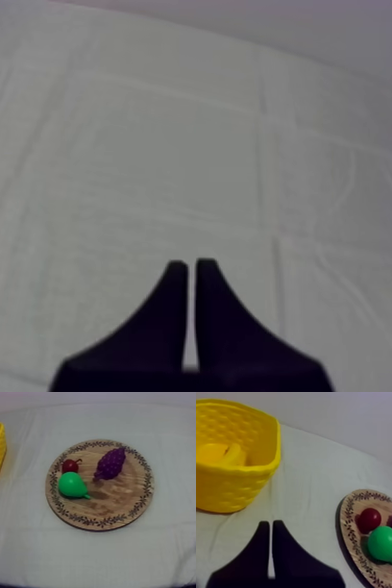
closer: the yellow basket at pixel column 219, row 488 or point column 389, row 571:
yellow basket at pixel column 219, row 488
measured depth of point column 370, row 519 (inches):
16
point column 359, row 577 distance to camera (inches):
13
range to point column 227, row 432 (inches):
17
